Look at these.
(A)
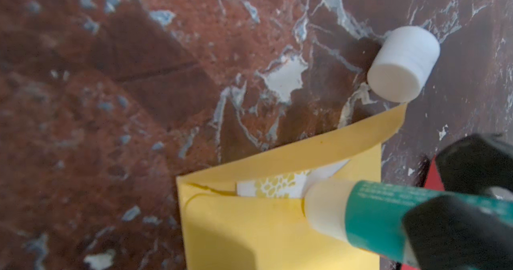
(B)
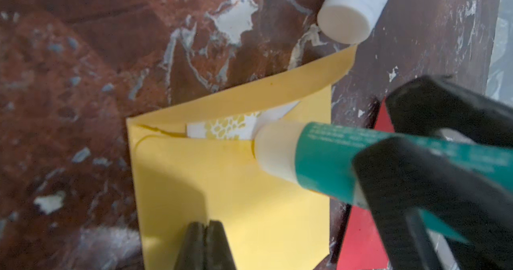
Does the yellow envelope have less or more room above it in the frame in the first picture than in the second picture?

more

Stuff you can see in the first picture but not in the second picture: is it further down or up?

up

